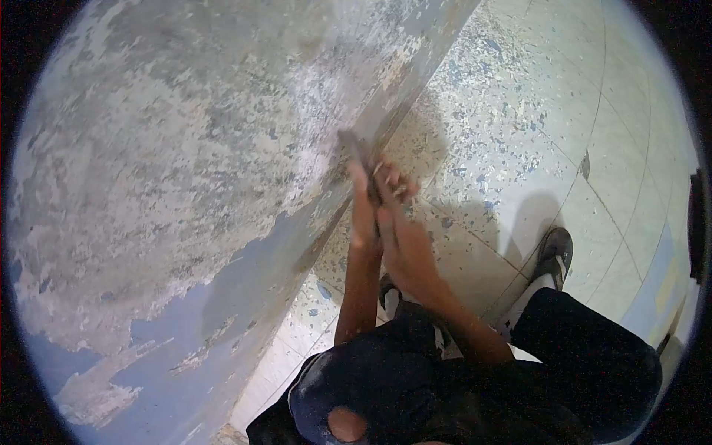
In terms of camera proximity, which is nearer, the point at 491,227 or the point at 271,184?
the point at 271,184

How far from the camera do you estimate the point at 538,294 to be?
1.145 ft

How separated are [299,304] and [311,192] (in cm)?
42.3

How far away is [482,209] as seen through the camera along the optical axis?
0.440 meters

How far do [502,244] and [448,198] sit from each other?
0.168 metres

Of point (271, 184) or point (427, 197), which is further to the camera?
point (427, 197)

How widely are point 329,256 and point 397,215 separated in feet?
1.030

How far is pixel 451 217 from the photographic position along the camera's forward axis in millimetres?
461

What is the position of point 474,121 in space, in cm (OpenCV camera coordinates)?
(25.4, -22.8, 40.9)

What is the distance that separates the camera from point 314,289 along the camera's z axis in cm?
58.6

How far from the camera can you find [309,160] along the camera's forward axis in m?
0.242

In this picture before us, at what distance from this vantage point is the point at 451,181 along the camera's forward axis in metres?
0.449

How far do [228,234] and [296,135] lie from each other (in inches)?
4.28

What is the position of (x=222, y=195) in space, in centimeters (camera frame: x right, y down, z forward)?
(-10.1, -2.4, 14.9)

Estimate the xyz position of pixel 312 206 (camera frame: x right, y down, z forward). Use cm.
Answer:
(-6.7, -3.0, 33.7)

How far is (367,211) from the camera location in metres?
0.281

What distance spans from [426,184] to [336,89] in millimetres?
325

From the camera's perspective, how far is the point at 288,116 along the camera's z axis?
0.162 metres

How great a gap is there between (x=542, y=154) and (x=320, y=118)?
48.9 cm

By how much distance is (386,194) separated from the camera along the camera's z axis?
285 millimetres
